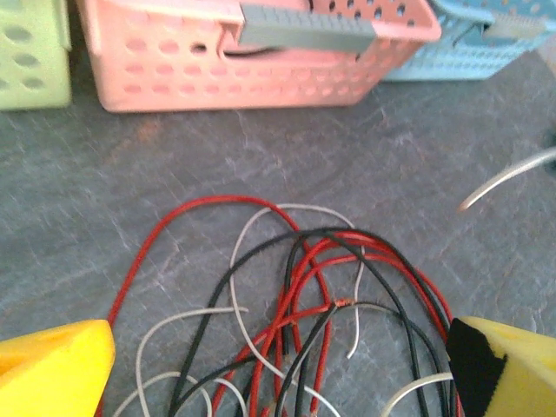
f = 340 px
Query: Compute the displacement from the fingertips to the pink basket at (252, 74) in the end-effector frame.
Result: Left 0.016 m, up 0.056 m, forward 0.143 m
